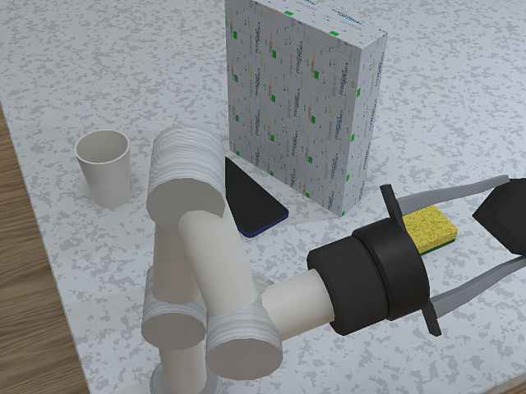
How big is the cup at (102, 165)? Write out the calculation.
Real size ≈ 10.9 cm
Opposite edges: (101, 130), (104, 207)
Size in pixels = √((104 − 101)² + (207 − 130)²) = 77 px
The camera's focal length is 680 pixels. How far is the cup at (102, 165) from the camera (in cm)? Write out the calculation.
Distance from the camera = focal length × real size ÷ size in pixels = 680 × 10.9 ÷ 77 = 96.3 cm
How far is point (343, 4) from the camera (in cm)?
141.1
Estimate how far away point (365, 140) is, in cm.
90.6
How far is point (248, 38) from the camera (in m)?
0.901
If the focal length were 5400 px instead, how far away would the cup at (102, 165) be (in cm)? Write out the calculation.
Distance from the camera = focal length × real size ÷ size in pixels = 5400 × 10.9 ÷ 77 = 764.4 cm
